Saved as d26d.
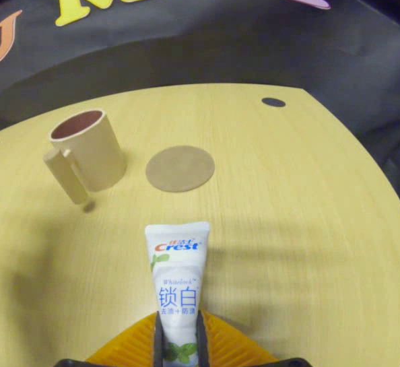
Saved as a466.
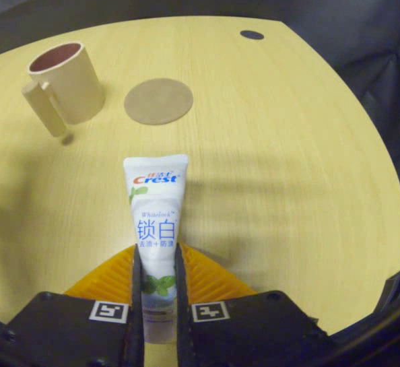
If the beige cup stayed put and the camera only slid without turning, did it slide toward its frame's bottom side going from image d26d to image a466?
yes
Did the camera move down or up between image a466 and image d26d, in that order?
up
